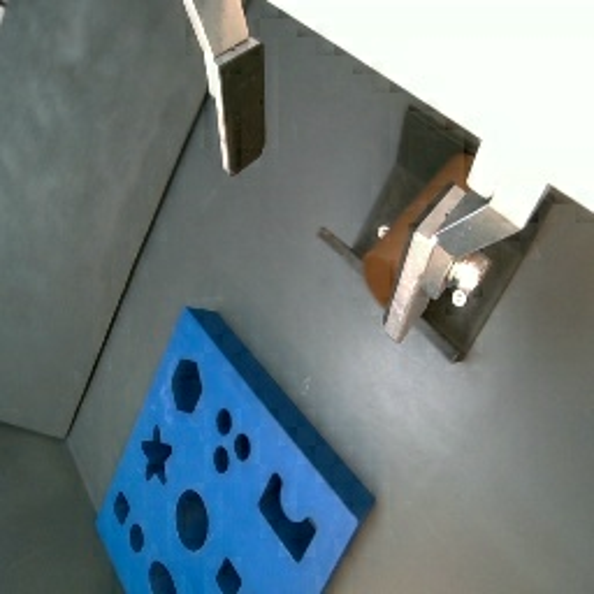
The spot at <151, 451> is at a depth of 39.8 centimetres.
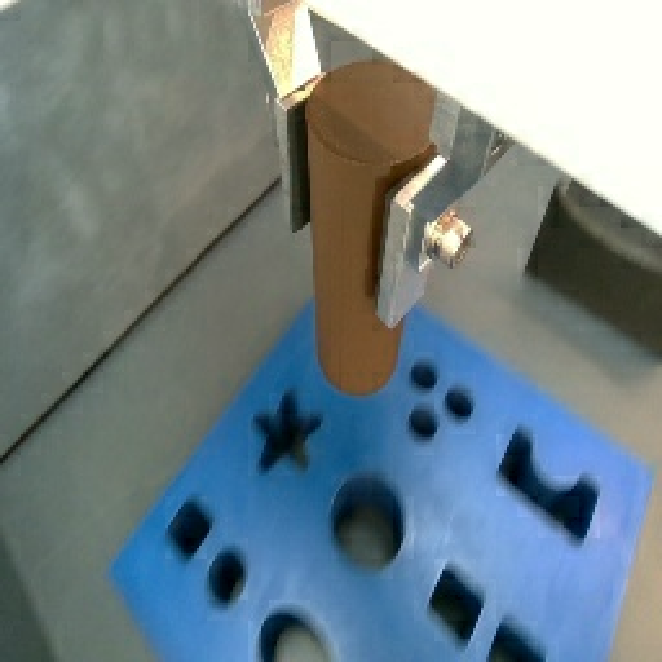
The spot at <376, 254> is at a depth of 14.2 centimetres.
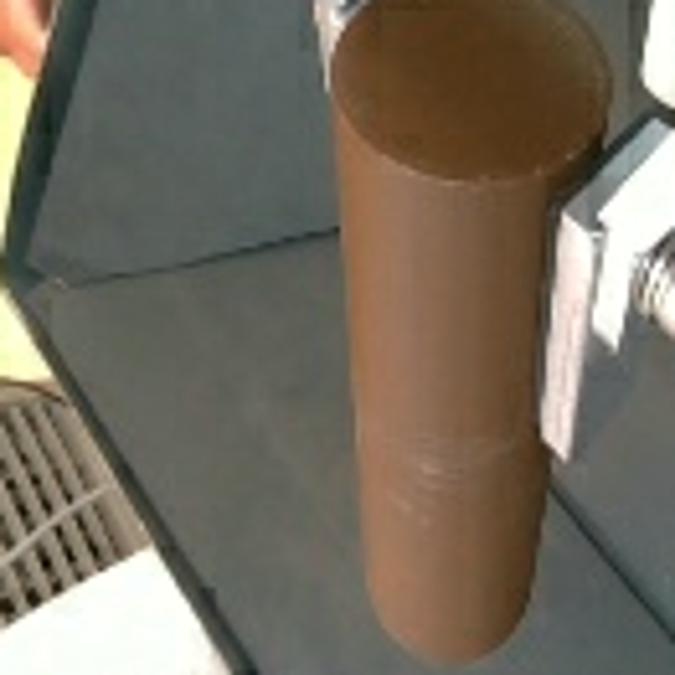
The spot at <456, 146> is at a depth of 11.3 centimetres.
